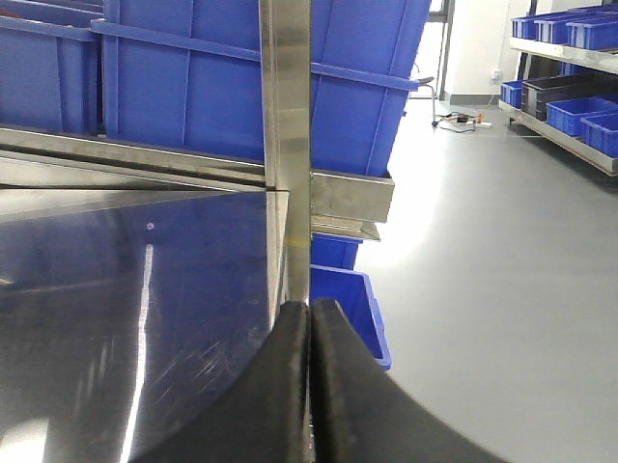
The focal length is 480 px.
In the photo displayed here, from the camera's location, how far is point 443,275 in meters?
1.984

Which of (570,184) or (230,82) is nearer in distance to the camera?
(230,82)

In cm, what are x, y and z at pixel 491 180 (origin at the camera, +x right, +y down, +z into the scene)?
(119.7, -23.6, 307.2)

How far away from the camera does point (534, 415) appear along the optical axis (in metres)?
1.292

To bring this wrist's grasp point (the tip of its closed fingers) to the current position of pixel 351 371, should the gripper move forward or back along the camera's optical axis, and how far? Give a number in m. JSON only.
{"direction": "back", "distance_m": 0.037}

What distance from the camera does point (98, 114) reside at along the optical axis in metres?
0.756

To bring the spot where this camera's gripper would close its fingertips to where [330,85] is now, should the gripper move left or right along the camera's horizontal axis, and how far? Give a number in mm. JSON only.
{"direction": "right", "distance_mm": 38}

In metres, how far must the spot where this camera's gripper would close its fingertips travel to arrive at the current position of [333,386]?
0.041

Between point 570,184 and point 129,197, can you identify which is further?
point 570,184

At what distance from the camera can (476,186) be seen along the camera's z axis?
297.8cm

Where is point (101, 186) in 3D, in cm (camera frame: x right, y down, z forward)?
(-29.1, -4.4, 69.0)

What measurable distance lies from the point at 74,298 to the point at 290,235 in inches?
13.31

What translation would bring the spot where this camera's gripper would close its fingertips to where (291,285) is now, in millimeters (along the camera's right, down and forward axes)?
(-21, 76, 614)

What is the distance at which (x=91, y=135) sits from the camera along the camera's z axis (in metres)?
0.750

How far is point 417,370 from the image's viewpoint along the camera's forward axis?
1457 mm

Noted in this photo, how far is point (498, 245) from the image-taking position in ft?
7.374

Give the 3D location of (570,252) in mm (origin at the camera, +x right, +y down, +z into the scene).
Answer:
(1214, 159, 2192)

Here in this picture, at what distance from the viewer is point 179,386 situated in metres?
0.322

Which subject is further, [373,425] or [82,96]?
[82,96]

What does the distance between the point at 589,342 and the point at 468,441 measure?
71.75 inches

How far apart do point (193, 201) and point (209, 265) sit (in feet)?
0.604

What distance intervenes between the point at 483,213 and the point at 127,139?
7.300 ft

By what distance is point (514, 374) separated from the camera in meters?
1.444

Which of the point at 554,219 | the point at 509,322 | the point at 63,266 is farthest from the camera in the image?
the point at 554,219

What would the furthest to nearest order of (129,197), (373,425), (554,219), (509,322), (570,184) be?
(570,184), (554,219), (509,322), (129,197), (373,425)

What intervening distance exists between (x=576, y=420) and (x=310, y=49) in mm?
1239

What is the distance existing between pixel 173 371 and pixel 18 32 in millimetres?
587
